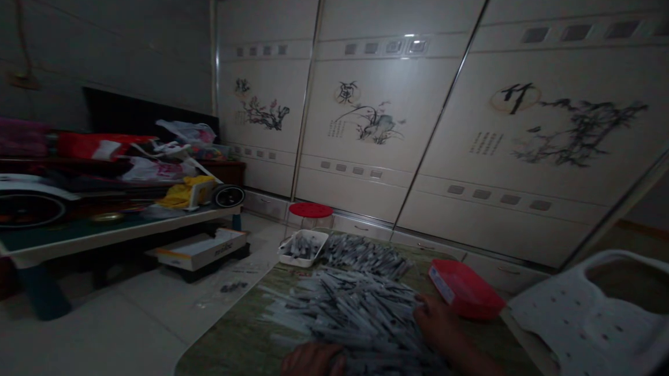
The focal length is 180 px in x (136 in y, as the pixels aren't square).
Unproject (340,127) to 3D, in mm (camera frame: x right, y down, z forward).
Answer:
(50, -621, 1462)

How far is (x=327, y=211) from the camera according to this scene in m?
1.436

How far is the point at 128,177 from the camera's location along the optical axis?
3.806ft

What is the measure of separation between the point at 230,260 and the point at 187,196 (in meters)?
0.587

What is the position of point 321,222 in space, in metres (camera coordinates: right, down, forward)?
(-0.113, 0.427, 1.698)

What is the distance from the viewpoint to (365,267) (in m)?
0.600

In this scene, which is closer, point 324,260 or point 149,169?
point 324,260

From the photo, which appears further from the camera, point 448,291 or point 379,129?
point 379,129

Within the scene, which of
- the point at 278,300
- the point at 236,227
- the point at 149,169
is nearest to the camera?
the point at 278,300

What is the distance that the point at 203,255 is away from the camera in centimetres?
105.0

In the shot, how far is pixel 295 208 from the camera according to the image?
1.382 metres

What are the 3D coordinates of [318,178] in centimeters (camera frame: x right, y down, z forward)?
(-13.4, -10.5, 164.1)

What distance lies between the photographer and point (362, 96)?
131.9cm

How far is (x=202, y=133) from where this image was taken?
5.974ft

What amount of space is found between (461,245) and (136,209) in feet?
6.841

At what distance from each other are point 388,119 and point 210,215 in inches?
57.88

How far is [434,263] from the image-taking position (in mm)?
586

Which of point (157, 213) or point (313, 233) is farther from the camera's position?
point (157, 213)

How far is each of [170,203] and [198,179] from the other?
236mm

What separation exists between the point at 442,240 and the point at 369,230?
1.793 ft

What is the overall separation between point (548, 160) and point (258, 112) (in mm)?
2137

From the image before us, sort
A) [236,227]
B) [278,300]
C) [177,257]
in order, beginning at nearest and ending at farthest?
1. [278,300]
2. [177,257]
3. [236,227]

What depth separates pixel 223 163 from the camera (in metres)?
1.853
